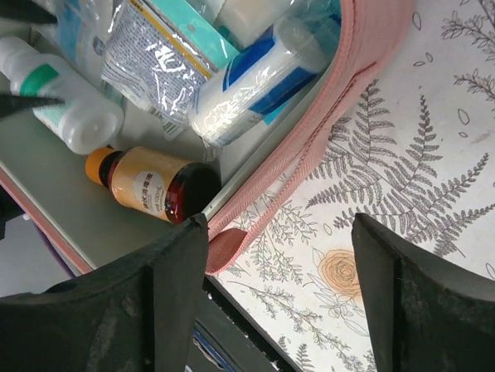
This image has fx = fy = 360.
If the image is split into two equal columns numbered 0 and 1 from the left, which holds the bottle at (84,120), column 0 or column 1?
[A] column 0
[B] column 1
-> A
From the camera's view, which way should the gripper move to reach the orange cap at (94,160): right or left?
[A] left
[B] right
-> A
